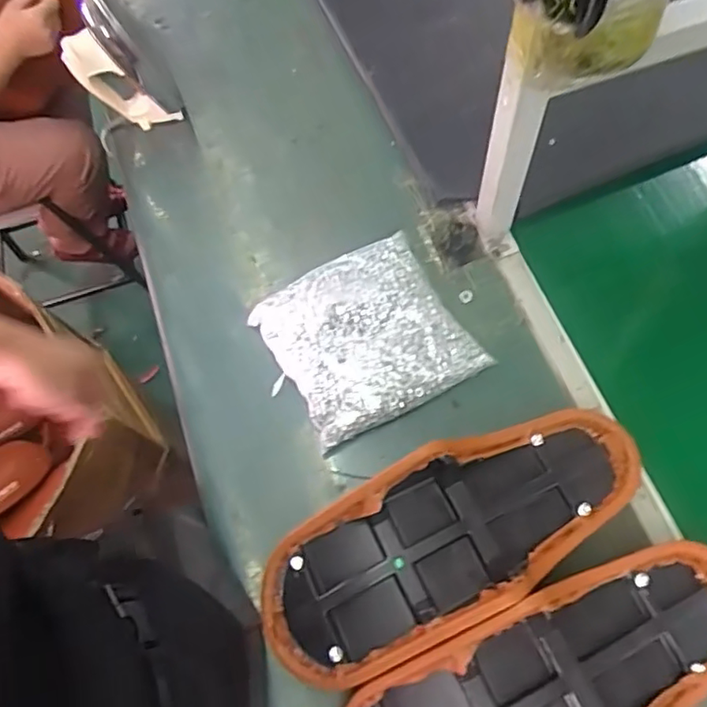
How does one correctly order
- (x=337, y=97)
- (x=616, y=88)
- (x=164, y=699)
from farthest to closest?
(x=337, y=97)
(x=616, y=88)
(x=164, y=699)

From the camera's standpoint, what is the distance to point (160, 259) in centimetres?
93.4

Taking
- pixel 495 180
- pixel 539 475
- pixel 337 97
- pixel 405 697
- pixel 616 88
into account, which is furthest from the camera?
pixel 337 97

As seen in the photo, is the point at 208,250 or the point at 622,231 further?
the point at 622,231

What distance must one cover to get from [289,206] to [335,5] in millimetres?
414

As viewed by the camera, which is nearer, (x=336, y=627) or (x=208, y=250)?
(x=336, y=627)

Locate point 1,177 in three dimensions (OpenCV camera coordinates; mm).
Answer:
(-668, -335, 1119)

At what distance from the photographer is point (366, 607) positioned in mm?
655

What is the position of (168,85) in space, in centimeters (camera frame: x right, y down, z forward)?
(-29.9, -43.3, 94.3)

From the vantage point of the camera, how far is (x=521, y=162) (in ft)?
2.449

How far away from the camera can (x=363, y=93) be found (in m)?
1.025

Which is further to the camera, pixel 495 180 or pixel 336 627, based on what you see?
pixel 495 180

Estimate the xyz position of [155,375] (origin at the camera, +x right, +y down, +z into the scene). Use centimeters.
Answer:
(-55.1, 6.2, 164.9)

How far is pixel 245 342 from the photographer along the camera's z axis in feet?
2.894

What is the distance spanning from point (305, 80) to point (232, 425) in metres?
0.648

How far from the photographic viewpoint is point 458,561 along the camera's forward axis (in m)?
0.667

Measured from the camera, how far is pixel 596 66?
570 mm

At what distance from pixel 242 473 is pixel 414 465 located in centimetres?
25.3

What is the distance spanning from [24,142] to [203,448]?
783mm

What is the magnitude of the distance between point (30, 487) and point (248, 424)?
39.5 centimetres

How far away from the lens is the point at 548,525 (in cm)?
67.3

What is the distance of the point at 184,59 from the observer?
1.090m

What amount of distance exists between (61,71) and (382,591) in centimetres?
102.7
